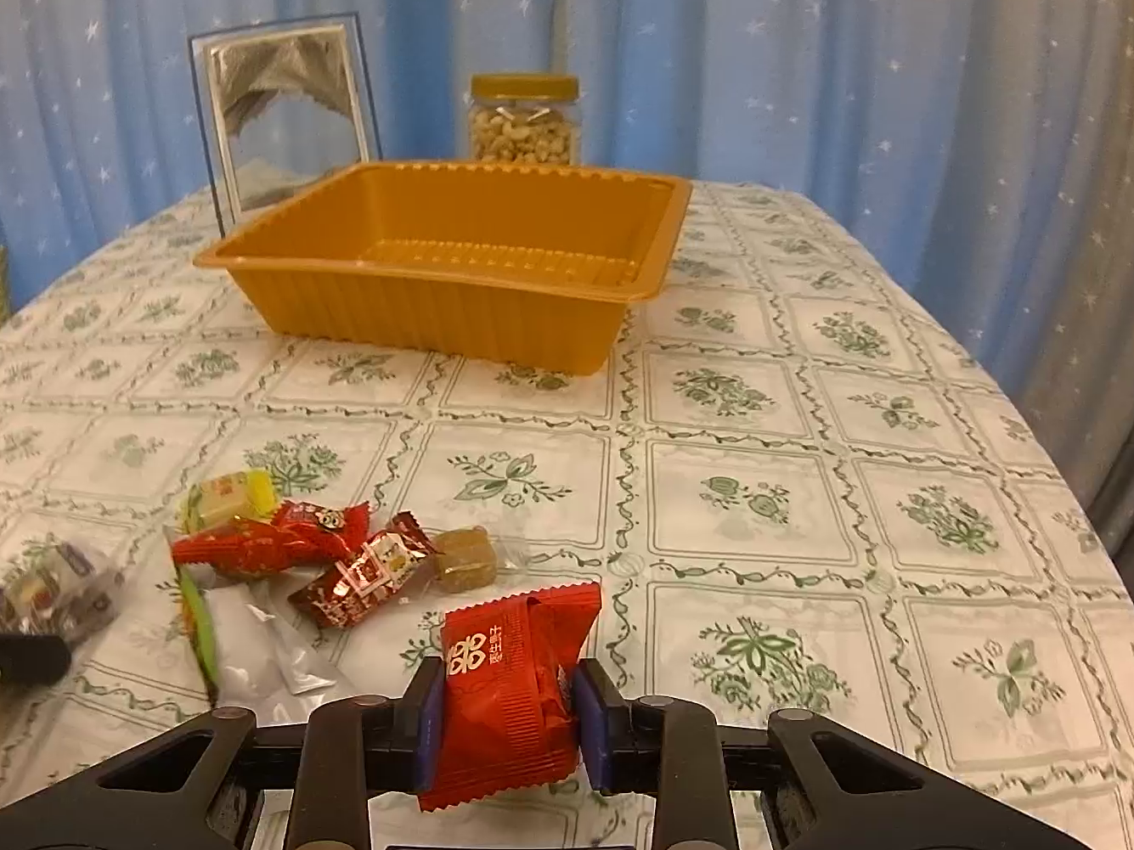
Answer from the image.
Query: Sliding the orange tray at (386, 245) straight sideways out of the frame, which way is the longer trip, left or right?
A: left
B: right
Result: B
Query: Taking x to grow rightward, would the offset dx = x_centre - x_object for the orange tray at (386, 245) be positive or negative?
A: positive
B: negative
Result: A
